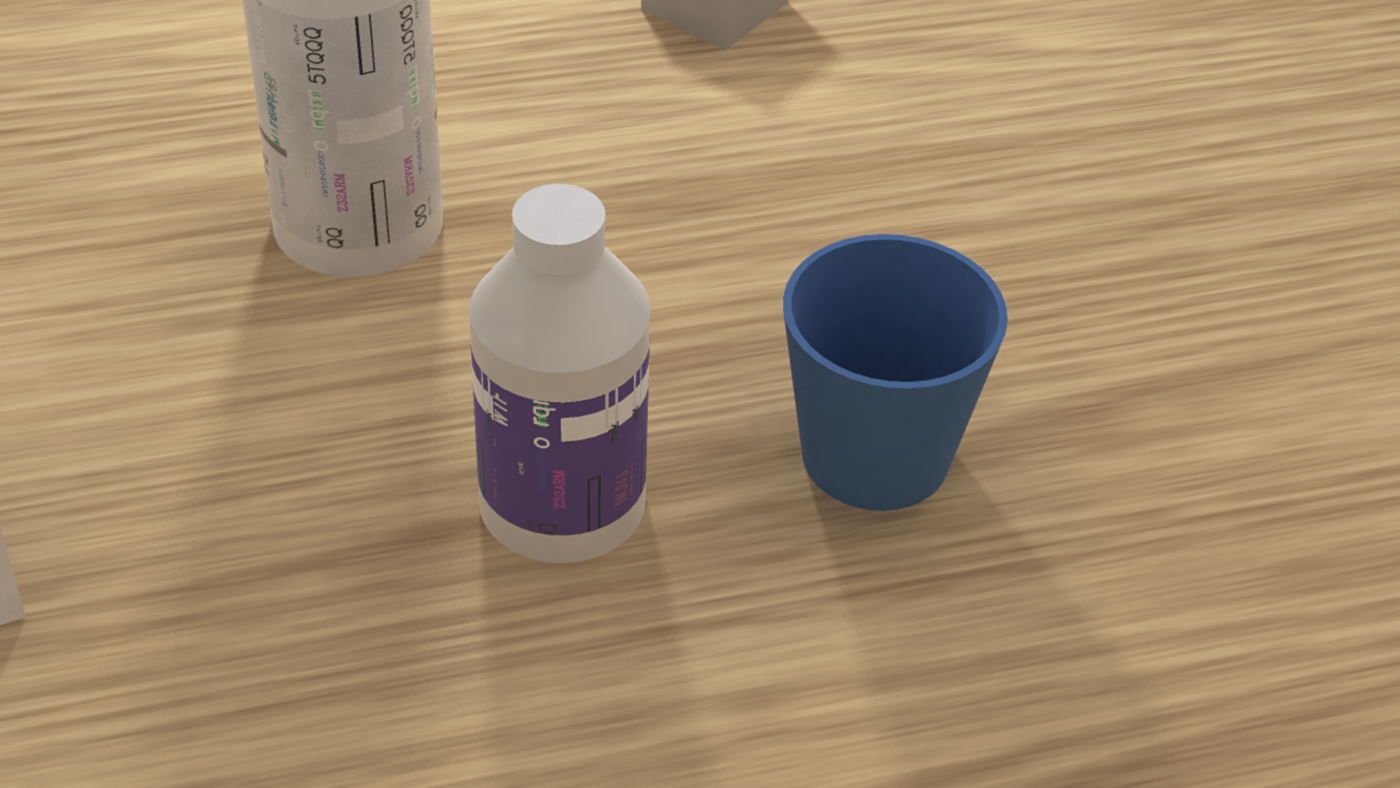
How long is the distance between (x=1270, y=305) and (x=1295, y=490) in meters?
0.102

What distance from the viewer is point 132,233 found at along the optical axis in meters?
0.912

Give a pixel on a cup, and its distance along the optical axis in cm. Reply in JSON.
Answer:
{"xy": [888, 336], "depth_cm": 83.5}

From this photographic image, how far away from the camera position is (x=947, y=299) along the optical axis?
2.676 ft

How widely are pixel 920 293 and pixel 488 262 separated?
0.189 meters

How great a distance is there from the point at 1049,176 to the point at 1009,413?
0.480 feet

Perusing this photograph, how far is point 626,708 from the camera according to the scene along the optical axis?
0.752 meters

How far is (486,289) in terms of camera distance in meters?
0.741

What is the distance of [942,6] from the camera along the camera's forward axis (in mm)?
1043

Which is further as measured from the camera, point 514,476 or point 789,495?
point 789,495

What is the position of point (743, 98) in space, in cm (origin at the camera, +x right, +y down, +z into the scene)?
(1.9, -13.1, 98.9)

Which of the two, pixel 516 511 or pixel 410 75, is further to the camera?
pixel 410 75

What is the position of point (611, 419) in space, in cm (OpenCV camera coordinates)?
(-3.0, 0.9, 75.2)

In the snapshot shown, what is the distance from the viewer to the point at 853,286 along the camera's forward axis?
82.0 centimetres

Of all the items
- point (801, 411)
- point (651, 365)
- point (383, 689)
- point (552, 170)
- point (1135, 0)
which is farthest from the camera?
point (1135, 0)

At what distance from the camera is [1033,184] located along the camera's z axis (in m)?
0.954

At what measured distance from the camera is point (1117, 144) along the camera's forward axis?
0.975 metres

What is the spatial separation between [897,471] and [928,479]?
1.8 cm
